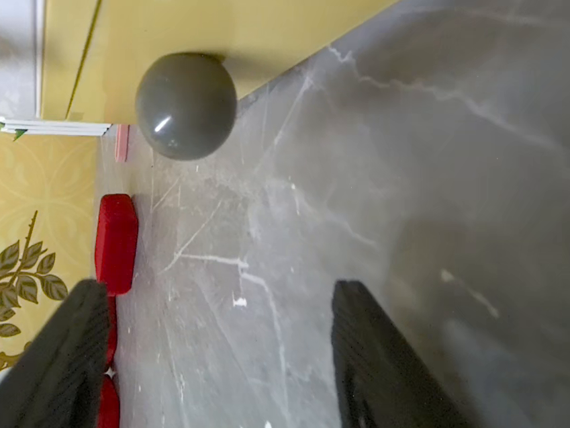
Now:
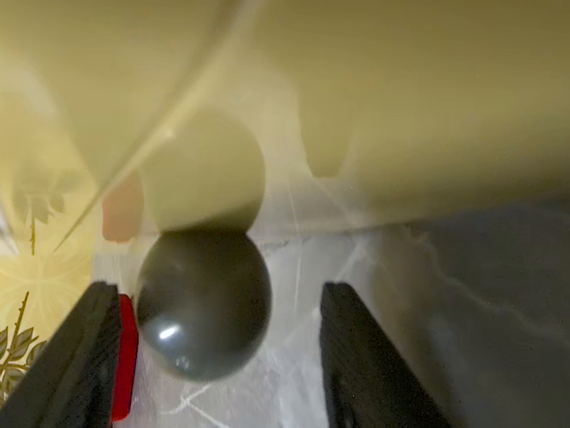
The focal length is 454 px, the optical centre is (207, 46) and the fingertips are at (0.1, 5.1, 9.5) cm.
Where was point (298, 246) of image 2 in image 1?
[265, 96]
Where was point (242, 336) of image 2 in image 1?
[215, 126]
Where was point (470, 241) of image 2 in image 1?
[375, 45]
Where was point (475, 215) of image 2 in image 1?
[380, 27]
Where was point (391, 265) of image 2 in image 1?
[328, 83]
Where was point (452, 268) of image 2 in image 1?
[364, 68]
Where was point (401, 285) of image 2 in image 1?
[333, 96]
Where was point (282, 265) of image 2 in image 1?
[253, 117]
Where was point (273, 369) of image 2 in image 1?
[245, 196]
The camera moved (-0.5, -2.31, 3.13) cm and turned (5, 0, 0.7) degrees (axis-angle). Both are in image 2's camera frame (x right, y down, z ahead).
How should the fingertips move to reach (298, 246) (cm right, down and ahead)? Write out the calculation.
In image 1: (265, 96)
Lens distortion: small, but non-square pixels can throw off triangulation
Depth: about 13.1 cm
Right of the camera: about 2.6 cm
Down from the camera: about 5.4 cm
Offset = (right, down, depth) - fingertips = (2.6, 5.4, 13.1) - (0.1, 5.1, 9.5) = (2.5, 0.3, 3.6) cm
Would the fingertips close on that exact spot? no
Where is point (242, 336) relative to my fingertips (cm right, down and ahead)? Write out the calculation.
In image 1: (215, 126)
Lens distortion: small
Corrected for the turn = (215, 126) rotated by (-5, 0, -0.7) degrees = (216, 167)
Shift in y = 167 - 336 = -169 px
Pixels from centre = 167 - 46 = 121 px
Depth = (focal length * move down - pixels from centre * move ahead) / shift = (454 * (-2.31) - 121 * 3.13) / (-169) = (-1048.74 - 378.73) / (-169) = -1427.47 / (-169) = 8.4 cm
Right of the camera: about 0.6 cm
Down from the camera: about 5.1 cm
Offset = (right, down, depth) - fingertips = (0.6, 5.1, 8.4) - (0.1, 5.1, 9.5) = (0.5, 0.0, -1.1) cm
Would the fingertips close on that exact spot? yes
